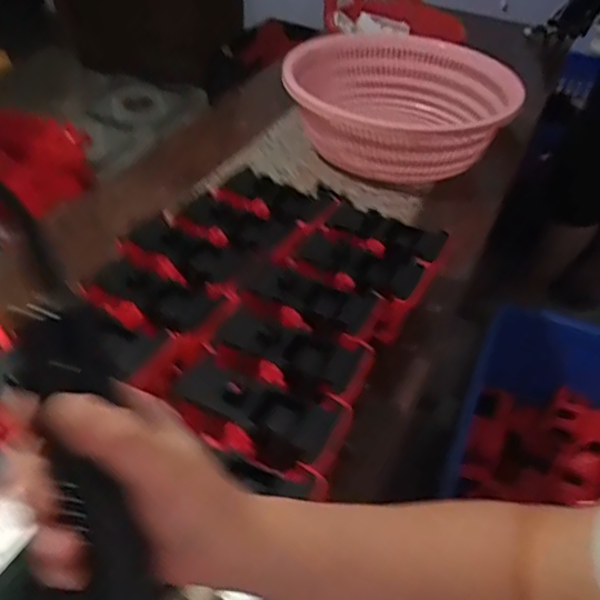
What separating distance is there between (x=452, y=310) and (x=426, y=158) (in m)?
0.704

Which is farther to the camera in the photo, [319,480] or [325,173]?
[325,173]

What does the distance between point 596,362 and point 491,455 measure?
0.887ft

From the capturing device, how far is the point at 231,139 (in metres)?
1.142

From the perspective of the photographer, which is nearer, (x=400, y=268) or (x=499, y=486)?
(x=400, y=268)

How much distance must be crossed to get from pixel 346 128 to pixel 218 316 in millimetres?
424

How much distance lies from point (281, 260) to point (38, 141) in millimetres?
1632

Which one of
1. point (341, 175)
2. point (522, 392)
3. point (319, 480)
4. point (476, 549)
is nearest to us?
point (476, 549)

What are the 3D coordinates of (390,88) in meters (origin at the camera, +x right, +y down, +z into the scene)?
(0.165, -0.385, 1.128)

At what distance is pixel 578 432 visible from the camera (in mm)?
1237

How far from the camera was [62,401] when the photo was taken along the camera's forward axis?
24.2 centimetres

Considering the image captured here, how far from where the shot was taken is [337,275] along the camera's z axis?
27.85 inches

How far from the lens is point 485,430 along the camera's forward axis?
126.1 cm

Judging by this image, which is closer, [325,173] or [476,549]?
[476,549]

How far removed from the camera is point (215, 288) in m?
0.678

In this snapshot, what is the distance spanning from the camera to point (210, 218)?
756mm

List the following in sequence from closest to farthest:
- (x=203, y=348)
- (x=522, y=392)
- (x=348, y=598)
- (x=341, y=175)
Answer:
(x=348, y=598), (x=203, y=348), (x=341, y=175), (x=522, y=392)

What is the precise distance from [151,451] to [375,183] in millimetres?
820

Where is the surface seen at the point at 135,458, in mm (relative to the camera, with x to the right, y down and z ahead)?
(-67, 64, 252)

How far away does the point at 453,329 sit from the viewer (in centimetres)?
157.7

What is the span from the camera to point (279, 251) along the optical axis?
2.445 feet

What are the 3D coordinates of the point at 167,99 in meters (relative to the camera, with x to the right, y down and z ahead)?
(-0.586, -0.886, 2.739)

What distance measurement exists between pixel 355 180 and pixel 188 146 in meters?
0.402
